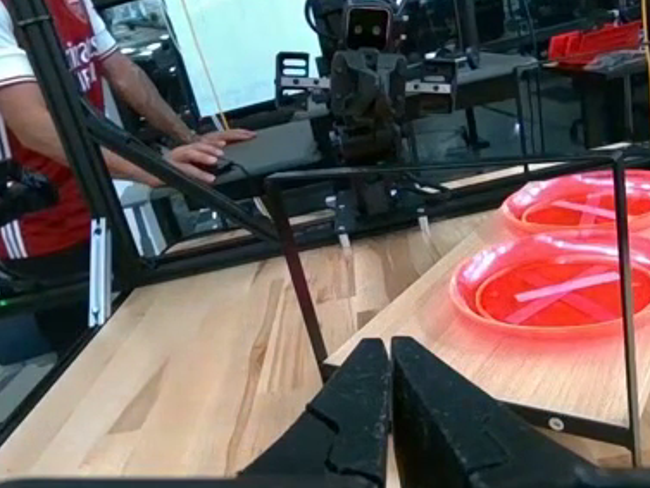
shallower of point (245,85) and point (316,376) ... point (316,376)
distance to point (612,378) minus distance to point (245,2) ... -2732 millimeters
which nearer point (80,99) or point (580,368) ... point (580,368)
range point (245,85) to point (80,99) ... 2561 millimeters
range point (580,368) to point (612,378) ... 19 millimeters
